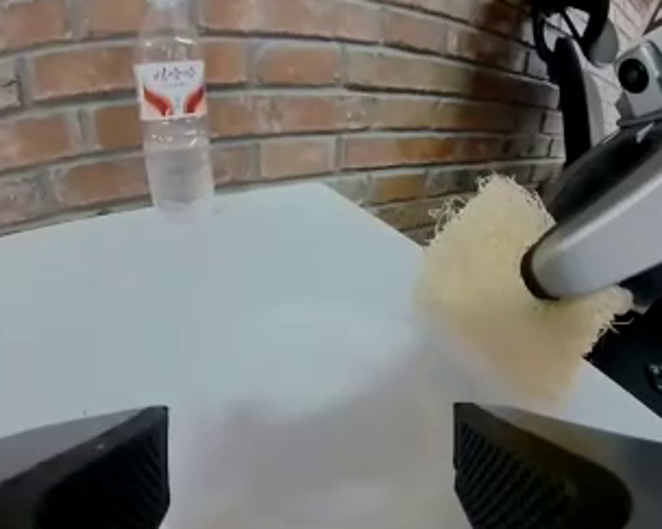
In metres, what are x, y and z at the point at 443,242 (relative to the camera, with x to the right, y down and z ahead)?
(0.039, -0.008, 0.113)

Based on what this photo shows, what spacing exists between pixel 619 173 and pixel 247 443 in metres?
0.216

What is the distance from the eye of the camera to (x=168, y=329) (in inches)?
7.54

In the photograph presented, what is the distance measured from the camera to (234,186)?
390 mm

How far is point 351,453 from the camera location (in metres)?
0.134

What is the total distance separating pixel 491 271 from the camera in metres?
0.112

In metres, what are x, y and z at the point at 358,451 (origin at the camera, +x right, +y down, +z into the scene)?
(0.012, 0.083, 0.135)

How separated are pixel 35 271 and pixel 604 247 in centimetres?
37.6

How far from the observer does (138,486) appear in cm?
6.1

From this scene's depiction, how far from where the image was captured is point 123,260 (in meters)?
0.253

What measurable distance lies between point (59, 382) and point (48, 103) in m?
0.281

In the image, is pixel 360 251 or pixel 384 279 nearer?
pixel 384 279

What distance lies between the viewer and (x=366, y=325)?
208mm

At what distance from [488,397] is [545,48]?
0.665 m

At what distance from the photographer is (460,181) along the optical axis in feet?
1.957

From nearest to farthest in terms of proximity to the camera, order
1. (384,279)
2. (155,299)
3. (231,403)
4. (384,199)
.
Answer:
(231,403) → (155,299) → (384,279) → (384,199)

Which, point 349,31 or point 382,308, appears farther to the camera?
point 349,31
